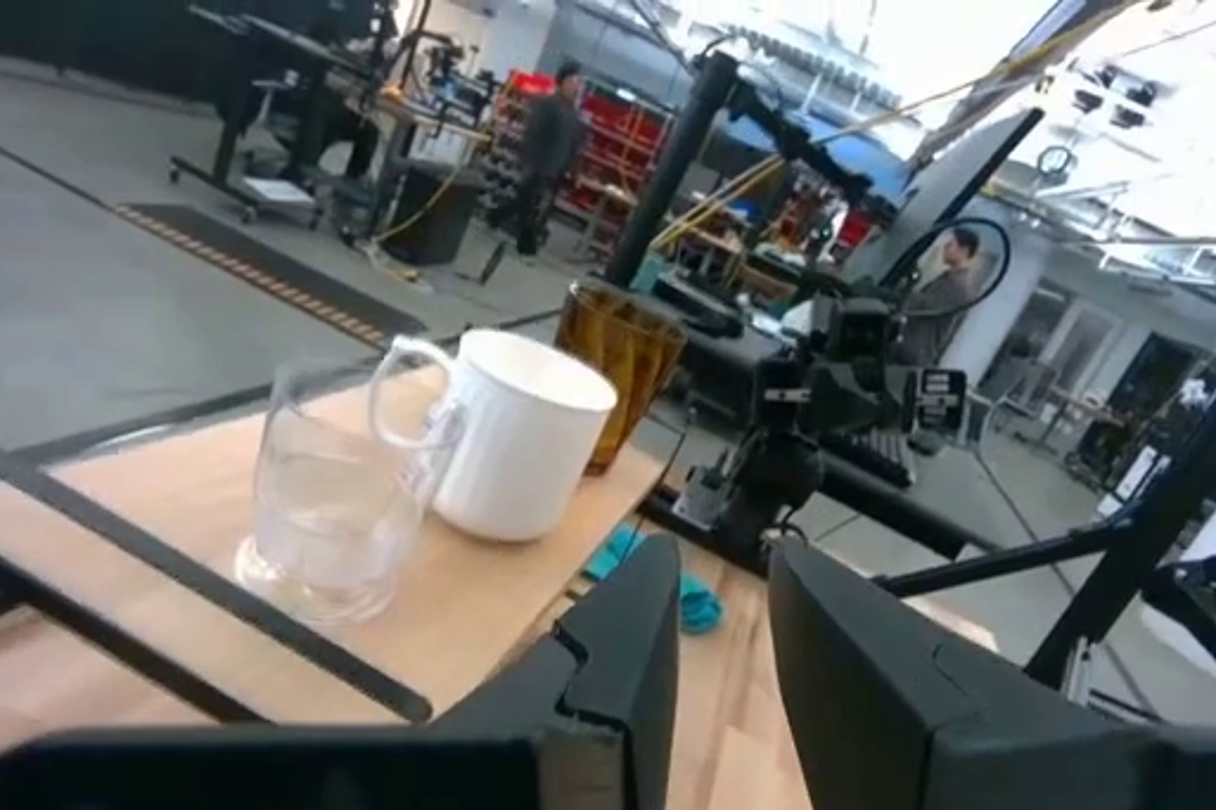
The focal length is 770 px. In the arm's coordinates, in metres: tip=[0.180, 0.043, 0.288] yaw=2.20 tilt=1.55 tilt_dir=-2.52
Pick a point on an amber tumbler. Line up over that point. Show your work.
Amber tumbler: pixel (615, 335)
Going straight down, the gripper lands: below the picture
Error right in the picture ≈ -0.008 m
Error up in the picture ≈ 0.431 m
Picture right, in the arm's axes = (cos(yaw), sin(yaw)) = (cos(2.20), sin(2.20)) = (-0.589, 0.808)
Picture up, in the arm's axes = (-sin(yaw), cos(yaw)) = (-0.808, -0.589)
Move = error right × picture right + error up × picture up = -0.008 × (-0.589, 0.808) + 0.431 × (-0.808, -0.589) = (-0.344, -0.260) m
Target = tip + move = (0.180, 0.043) + (-0.344, -0.260) = (-0.164, -0.217) m
Length of the move = √((-0.344)² + (-0.260)²) = 0.431 m
Lined up before moving (within 0.02 m)? 0.431 ≥ 0.02, so no
